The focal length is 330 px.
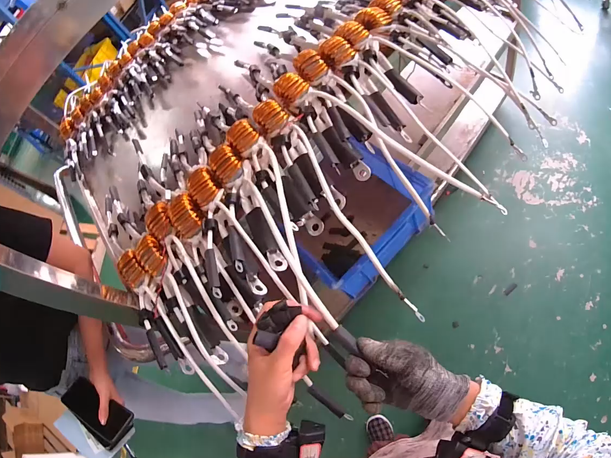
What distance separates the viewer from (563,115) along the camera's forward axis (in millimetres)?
1287

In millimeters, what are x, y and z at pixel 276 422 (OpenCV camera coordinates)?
(-32, 203, 304)

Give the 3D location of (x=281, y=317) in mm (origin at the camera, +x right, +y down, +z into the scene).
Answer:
(-24, 87, 320)

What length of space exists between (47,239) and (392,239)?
2.152 feet

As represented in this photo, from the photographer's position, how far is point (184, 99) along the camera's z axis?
0.710 meters

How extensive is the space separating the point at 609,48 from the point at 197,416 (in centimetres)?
324.4

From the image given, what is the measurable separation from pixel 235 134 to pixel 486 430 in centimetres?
49.3

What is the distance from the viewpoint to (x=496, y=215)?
1.208 metres

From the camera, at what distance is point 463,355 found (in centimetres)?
110.1

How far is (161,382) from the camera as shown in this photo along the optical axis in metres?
1.242

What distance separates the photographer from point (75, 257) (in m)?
0.537

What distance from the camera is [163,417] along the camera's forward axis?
888mm

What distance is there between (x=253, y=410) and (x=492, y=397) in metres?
0.242

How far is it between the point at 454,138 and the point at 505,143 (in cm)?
31.5

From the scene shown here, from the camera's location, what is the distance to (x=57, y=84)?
1.741 metres

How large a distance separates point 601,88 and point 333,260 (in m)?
2.097

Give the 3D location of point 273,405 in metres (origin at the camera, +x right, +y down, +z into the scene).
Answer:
(-0.033, 0.177, 0.298)

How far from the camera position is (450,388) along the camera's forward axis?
0.889 ft
